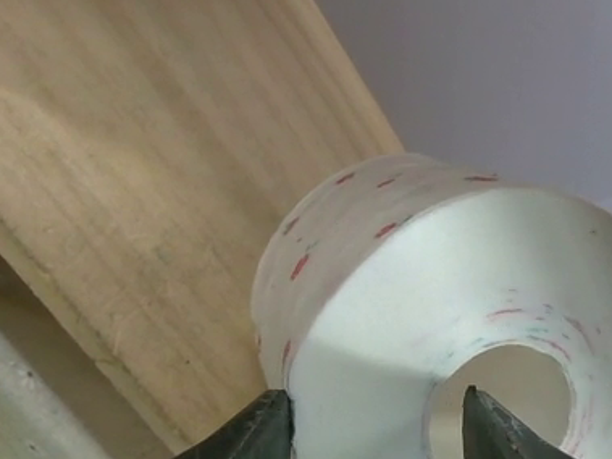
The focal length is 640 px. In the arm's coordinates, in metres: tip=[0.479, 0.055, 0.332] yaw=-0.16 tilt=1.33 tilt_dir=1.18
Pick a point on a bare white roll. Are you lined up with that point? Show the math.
Bare white roll: pixel (417, 273)
Spot straight below the gripper: (375, 396)
Offset right in the image ≈ -0.005 m (measured in the arm's xy plane; from this camera angle, the point appears right of the landing spot)
Offset up in the image ≈ 0.025 m
Image right, in the arm's axes = (cos(yaw), sin(yaw)) = (cos(-0.16), sin(-0.16)) = (0.987, -0.159)
Image up, in the arm's axes = (-sin(yaw), cos(yaw)) = (0.159, 0.987)
Move = offset right * image right + offset up * image up = -0.005 * (0.987, -0.159) + 0.025 * (0.159, 0.987) = (-0.001, 0.025) m
Target = tip + move = (0.479, 0.055) + (-0.001, 0.025) = (0.478, 0.080) m
Distance to move = sqrt((-0.001)^2 + 0.025^2) = 0.025 m
Lined up (within 0.02 m)? 0.025 >= 0.02, so no
